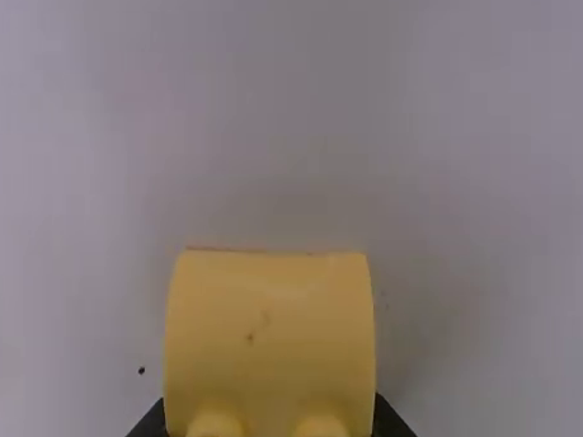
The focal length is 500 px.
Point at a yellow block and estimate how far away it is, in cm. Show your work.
Position in the image: (269, 325)
Edge pixels: (164, 393), (375, 393)
Span in the image = 375 - 164 = 211 px
Actual span ≈ 3.1 cm
Distance = focal length × actual span / span in the image = 500 × 3.1 / 211 = 7.3 cm
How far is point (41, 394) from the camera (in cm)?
10.3
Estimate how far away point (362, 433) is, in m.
0.074
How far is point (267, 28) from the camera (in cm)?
7.5
